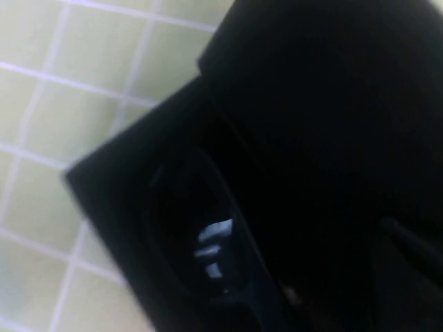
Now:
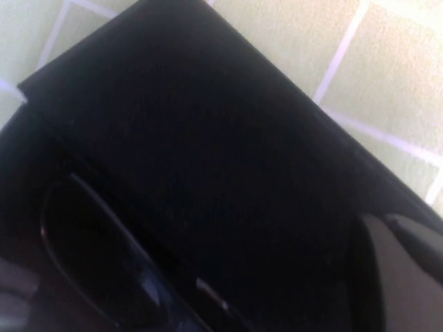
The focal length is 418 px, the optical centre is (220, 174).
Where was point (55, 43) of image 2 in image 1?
[41, 118]
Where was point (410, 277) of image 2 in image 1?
on the gripper
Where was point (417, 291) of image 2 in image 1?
on the gripper
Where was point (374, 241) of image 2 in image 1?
on the gripper
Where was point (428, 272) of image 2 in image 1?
on the gripper
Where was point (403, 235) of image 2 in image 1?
on the gripper
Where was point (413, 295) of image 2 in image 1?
on the gripper
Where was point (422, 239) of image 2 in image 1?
on the gripper
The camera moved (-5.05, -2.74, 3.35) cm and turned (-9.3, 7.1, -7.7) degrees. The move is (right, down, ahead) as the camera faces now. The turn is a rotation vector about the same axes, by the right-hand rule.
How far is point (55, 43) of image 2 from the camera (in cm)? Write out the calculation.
Match in image 1: (41, 118)
Lens distortion: small
Without the rotation = (41, 118) rotated by (9.3, -7.1, 7.7) degrees = (-18, 10)
Shift in x = -18 − 55 = -73 px
Pixels from centre = -18 − 220 = -238 px
Depth = (focal length × move right − pixels from centre × move ahead) ÷ shift = (418 × (-5.05) − (-238) × 3.35) ÷ (-73) = (-2110.9 − (-797.3)) ÷ (-73) = -1313.6 ÷ (-73) = 18.0 cm
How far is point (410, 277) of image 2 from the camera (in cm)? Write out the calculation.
Match in image 1: it moves with the camera, so can't triangulate
Estimated depth ≈ 8.4 cm
